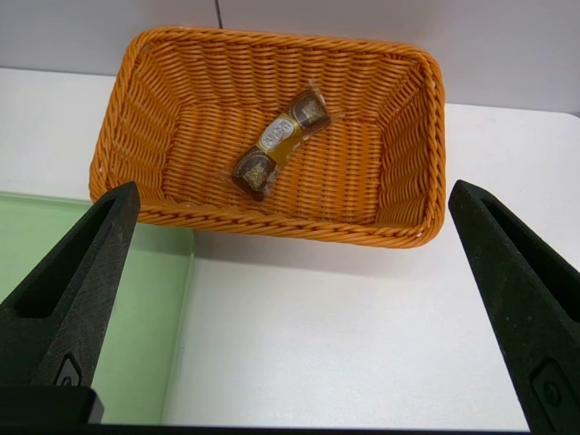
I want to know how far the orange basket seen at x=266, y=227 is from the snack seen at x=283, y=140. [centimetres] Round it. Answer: about 11 cm
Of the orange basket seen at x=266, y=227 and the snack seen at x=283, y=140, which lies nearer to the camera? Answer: the orange basket
